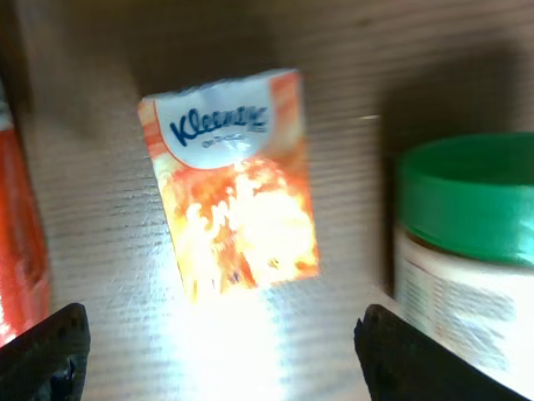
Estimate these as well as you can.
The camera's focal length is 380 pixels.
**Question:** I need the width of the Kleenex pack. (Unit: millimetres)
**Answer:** The Kleenex pack: about 46 millimetres.

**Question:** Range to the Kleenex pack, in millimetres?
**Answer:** 116 millimetres from the camera.

